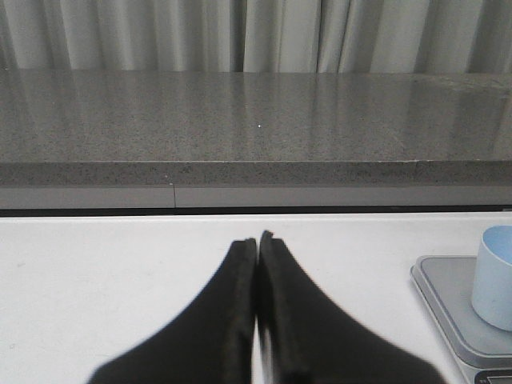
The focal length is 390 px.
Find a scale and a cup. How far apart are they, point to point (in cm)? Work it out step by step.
Scale: at (481, 347), depth ≈ 36.7 cm
Cup: at (491, 298), depth ≈ 37.8 cm
Difference across the image ≈ 4.6 cm
Depth difference = 37.8 - 36.7 = 1.1 cm
Distance = √(difference across the image² + depth difference²) = √(4.6² + 1.1²) = 4.7 cm
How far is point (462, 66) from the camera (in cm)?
118.2
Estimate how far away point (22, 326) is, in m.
0.426
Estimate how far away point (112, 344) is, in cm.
40.7
